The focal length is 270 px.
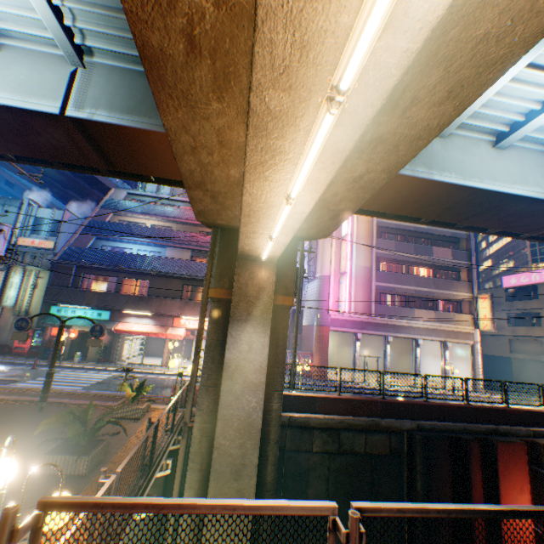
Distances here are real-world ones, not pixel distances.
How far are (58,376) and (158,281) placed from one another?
9.20 m

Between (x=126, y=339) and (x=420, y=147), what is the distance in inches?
980

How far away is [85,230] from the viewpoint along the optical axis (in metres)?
23.8

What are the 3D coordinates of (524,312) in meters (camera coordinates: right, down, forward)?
(28.89, 4.61, 31.08)

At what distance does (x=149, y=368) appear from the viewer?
20.8 meters

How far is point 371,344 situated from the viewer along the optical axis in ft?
104

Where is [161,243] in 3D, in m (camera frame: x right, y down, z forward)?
(-9.88, -2.56, 24.42)

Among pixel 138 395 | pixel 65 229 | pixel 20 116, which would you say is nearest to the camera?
pixel 20 116

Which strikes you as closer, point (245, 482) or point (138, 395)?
point (245, 482)

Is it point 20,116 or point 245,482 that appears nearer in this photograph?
point 20,116

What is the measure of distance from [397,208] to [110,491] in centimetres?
942

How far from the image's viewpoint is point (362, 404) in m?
12.7

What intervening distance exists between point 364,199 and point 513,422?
601 inches

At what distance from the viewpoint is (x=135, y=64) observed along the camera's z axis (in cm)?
624

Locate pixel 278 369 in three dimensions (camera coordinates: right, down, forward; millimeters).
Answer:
(236, 3598, 10055)

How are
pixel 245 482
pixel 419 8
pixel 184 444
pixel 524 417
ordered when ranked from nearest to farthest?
1. pixel 419 8
2. pixel 245 482
3. pixel 184 444
4. pixel 524 417

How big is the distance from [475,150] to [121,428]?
43.7 ft

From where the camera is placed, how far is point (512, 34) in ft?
9.25

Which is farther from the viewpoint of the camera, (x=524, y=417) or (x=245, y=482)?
(x=524, y=417)

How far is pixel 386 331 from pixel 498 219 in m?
17.7

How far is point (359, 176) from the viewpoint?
5.55 m

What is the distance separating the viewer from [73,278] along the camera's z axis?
21.2 meters

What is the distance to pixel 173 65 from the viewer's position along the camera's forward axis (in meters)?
3.52
